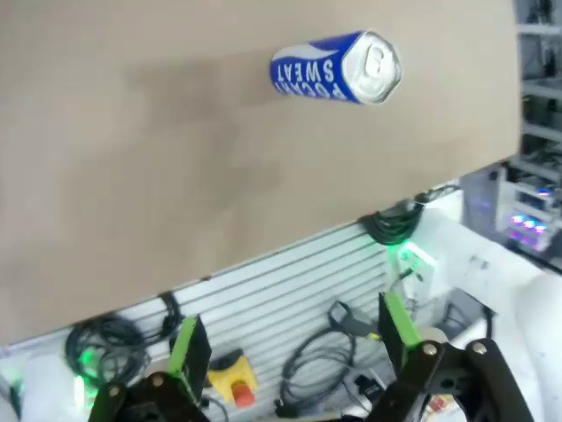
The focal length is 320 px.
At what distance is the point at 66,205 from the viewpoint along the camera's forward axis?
250 millimetres

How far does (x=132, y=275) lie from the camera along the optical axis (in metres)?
0.305

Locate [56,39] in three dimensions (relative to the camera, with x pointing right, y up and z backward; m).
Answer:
(-0.190, 0.148, -0.197)

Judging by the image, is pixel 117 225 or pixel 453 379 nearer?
pixel 453 379

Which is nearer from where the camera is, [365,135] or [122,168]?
[122,168]

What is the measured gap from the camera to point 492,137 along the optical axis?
1.820 ft

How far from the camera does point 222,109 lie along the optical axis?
30.1 cm

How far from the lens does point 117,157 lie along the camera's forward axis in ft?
0.866

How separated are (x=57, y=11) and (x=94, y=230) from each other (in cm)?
21.0

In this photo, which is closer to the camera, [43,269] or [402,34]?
[43,269]

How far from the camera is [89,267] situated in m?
0.278

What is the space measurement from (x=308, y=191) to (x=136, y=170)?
20.3cm

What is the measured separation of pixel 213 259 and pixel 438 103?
415mm

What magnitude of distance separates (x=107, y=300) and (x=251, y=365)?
36.8 cm

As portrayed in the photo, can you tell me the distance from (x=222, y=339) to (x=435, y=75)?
22.04 inches

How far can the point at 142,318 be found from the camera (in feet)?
1.455

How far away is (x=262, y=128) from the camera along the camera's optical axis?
330 millimetres

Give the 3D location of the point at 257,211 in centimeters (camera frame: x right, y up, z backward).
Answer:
(-2.6, 0.0, -36.0)

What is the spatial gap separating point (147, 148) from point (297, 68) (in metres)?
0.152

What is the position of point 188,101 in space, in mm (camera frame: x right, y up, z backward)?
(-86, 103, -281)

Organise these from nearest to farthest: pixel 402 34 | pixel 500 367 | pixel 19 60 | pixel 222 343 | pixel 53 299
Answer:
1. pixel 500 367
2. pixel 19 60
3. pixel 53 299
4. pixel 402 34
5. pixel 222 343

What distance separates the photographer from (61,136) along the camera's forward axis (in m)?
0.230

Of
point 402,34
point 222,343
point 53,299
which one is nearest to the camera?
point 53,299
